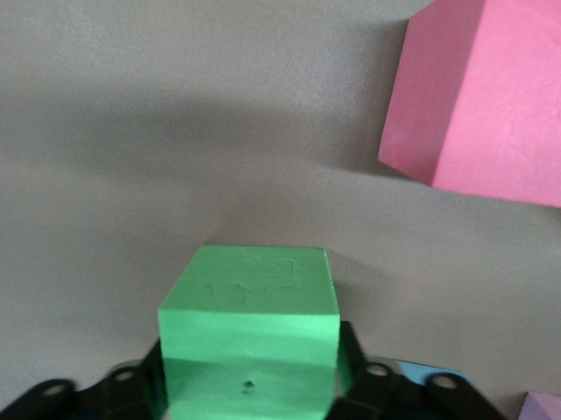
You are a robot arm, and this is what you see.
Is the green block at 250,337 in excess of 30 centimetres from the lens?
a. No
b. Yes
a
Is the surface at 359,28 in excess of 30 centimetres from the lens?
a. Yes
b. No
b
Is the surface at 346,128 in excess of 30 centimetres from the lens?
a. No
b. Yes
a
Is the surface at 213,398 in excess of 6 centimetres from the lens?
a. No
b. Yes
b
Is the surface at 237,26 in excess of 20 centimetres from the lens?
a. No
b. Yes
a
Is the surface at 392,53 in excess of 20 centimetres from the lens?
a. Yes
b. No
b
